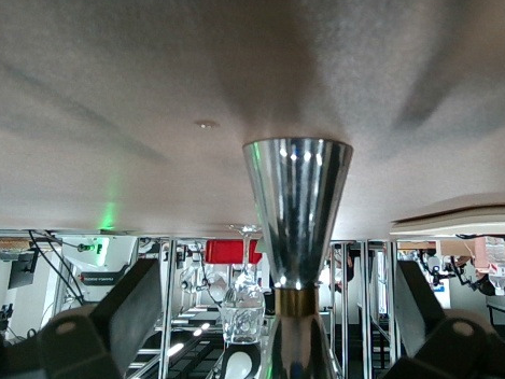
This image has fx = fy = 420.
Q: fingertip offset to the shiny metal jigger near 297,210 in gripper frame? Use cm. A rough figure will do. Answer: 1 centimetre right, 4 centimetres up, 2 centimetres back.
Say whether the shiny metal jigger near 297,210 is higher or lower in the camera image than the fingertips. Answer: In the camera image, the shiny metal jigger near 297,210 appears higher than the fingertips.
